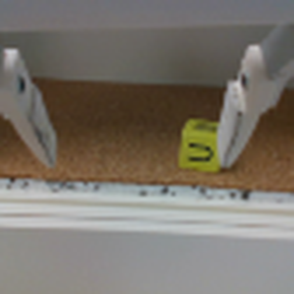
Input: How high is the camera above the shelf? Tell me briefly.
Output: It's 17.6 centimetres up.
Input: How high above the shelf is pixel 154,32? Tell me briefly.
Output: Its height is 6.6 centimetres.
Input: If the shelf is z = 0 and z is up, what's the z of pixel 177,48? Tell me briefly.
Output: It's 4.4 centimetres up.
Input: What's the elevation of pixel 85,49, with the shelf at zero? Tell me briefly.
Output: Its height is 3.7 centimetres.
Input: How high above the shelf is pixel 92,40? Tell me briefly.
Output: Its height is 5.1 centimetres.
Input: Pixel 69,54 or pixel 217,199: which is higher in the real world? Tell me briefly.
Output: Pixel 69,54 is higher.
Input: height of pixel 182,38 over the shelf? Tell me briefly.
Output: It's 6.0 centimetres up.
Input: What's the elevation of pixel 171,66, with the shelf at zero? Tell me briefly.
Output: Its height is 1.8 centimetres.
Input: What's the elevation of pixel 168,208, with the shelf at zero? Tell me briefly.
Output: Its height is 0.0 centimetres.
